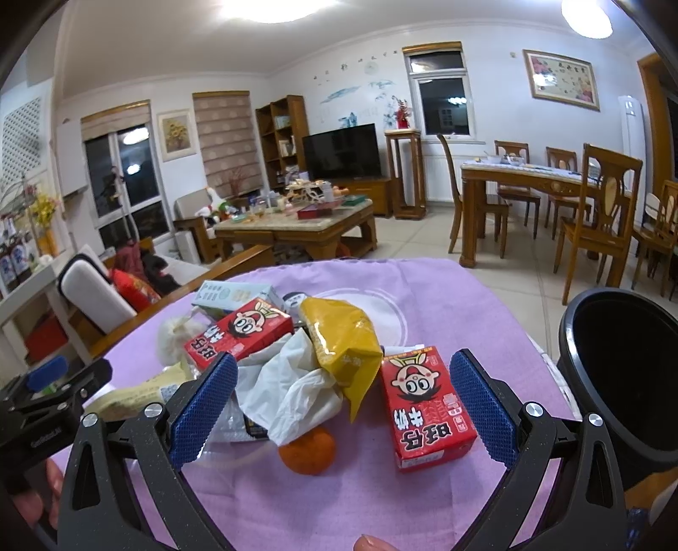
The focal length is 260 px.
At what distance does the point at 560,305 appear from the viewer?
1.207 meters

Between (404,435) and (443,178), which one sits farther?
(443,178)

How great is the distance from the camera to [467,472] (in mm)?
117

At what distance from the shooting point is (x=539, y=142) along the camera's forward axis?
205.7cm

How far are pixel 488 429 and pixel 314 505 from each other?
0.388 ft

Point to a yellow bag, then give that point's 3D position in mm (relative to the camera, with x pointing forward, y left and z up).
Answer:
(343, 339), at (177, -2, -38)

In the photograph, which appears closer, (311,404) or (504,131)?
(311,404)

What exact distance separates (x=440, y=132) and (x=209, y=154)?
3.270 m

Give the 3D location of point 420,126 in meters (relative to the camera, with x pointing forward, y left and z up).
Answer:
(2.898, -1.058, 2.057)

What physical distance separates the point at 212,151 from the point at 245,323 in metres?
4.101

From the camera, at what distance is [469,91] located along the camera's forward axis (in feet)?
7.558

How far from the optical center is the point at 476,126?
246.6 cm

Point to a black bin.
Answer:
[623,364]

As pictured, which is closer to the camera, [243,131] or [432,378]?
[432,378]

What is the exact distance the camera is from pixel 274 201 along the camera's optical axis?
2411mm

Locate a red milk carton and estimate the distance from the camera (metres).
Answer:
(428, 407), 0.142 metres

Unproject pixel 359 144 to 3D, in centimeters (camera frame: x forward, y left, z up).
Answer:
(307.2, -25.5, 179.3)

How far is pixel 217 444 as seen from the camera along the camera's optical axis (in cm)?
16.0

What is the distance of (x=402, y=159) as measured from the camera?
9.872 ft

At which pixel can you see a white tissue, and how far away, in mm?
(293, 389), 149 mm

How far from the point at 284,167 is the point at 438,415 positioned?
4.411m
